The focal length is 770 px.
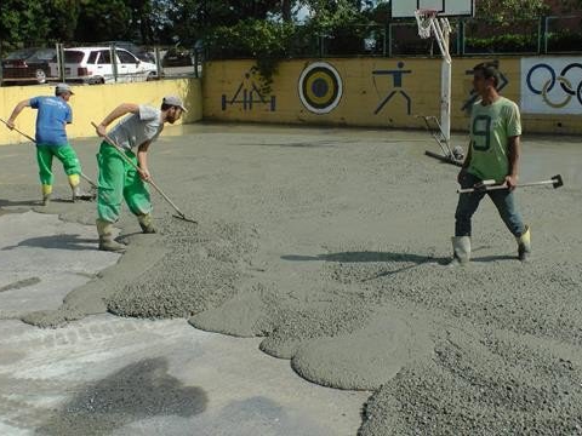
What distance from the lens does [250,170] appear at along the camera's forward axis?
40.3ft

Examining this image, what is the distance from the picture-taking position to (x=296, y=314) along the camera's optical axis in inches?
214

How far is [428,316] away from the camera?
532 centimetres

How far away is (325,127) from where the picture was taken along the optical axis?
20.7 meters

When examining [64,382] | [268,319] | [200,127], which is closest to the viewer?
[64,382]

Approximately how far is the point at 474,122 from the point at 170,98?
281 centimetres

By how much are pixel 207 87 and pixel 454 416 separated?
1998cm

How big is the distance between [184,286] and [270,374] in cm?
167

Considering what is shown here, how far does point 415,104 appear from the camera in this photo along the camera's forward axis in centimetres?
1993

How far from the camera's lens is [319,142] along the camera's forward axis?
1671cm

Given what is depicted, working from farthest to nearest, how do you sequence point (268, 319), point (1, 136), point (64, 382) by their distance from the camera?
point (1, 136)
point (268, 319)
point (64, 382)

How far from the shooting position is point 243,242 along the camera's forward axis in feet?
24.2

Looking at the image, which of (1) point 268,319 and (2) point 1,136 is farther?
(2) point 1,136

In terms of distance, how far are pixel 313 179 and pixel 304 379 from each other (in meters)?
6.79

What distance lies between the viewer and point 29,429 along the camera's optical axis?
3.99 meters

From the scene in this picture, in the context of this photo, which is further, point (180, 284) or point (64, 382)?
point (180, 284)

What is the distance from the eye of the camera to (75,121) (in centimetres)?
1850

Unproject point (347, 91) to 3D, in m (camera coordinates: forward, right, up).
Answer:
(20.95, 1.54, 3.47)

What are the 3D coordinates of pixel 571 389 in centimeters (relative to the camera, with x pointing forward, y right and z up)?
(419, 154, -94)

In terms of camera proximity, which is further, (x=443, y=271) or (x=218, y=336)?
(x=443, y=271)

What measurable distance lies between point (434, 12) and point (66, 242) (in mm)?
11393

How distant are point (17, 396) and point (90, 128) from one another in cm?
1530

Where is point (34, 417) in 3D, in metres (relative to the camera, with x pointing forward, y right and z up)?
(4.12, -1.37, -1.07)
